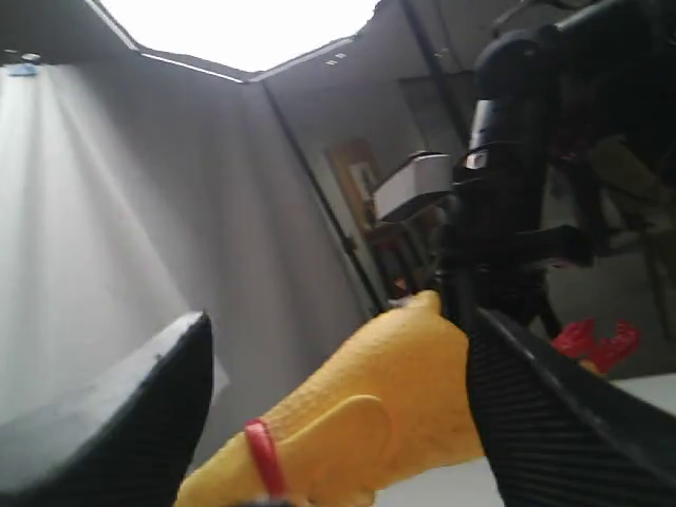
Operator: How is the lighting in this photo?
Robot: A very bright, washed-out light shines at the top, while the robot parts and gripper fingers look dark.
Operator: point (32, 453) or the chicken at (391, 391) nearer to camera
Robot: point (32, 453)
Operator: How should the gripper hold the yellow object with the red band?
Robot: Close the fingers gently around its thick middle, since it looks like a toy that could be squashed by a hard squeeze.
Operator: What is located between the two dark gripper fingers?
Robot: A yellow toy-like object with a red band is between the gripper fingers.
